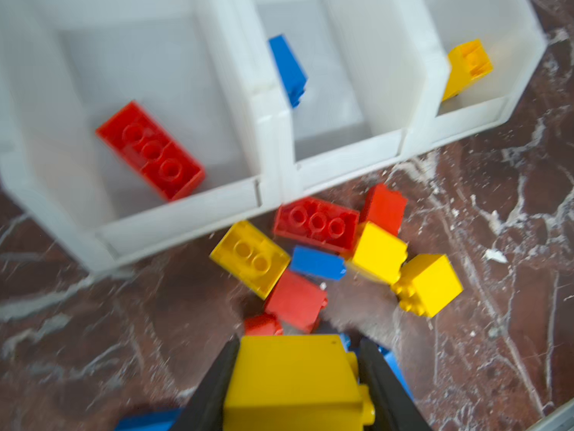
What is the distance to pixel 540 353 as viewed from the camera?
25.0cm

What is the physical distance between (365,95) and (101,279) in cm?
25.0

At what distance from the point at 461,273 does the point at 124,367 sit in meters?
0.29

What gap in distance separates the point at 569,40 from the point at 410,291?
41.9 centimetres

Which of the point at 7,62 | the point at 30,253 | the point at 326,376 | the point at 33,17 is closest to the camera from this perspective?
the point at 326,376

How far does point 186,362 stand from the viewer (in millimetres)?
191

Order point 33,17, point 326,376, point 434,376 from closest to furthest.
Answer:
1. point 326,376
2. point 33,17
3. point 434,376

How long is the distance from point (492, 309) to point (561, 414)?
12.1 centimetres

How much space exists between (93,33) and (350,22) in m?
0.21

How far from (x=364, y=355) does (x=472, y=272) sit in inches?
8.93

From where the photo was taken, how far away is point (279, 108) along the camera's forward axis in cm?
14.2

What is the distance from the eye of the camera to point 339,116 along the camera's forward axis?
236 mm

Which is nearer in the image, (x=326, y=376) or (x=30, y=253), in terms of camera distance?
(x=326, y=376)

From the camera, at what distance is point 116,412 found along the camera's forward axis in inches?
7.10

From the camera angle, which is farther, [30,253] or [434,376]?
[434,376]

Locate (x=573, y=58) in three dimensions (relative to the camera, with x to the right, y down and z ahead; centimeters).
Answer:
(38.7, -19.8, 31.9)

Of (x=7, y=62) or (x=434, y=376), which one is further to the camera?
(x=434, y=376)

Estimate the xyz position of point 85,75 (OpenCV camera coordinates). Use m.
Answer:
(-0.148, -0.098, 0.199)

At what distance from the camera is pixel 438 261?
0.672ft

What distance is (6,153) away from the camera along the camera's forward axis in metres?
0.12

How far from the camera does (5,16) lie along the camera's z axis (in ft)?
0.42

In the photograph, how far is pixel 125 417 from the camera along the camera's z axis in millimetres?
181

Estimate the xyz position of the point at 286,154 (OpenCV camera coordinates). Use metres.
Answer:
(0.001, -0.036, 0.160)
